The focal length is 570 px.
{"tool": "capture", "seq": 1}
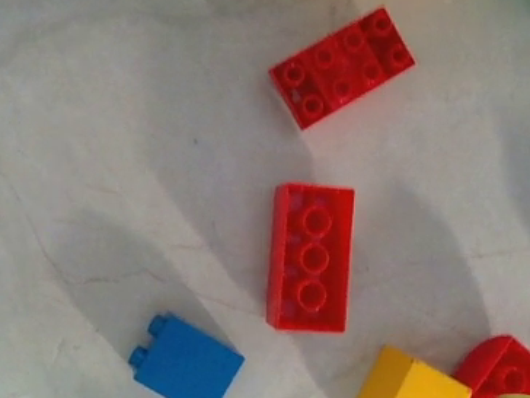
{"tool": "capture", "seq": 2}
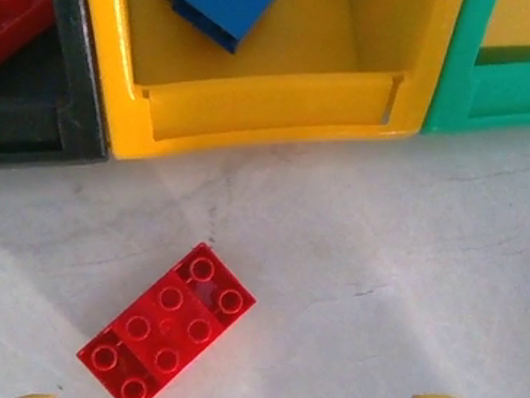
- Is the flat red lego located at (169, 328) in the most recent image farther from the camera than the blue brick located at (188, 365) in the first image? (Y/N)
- N
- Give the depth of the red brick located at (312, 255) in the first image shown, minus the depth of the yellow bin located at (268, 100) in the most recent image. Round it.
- 2 in
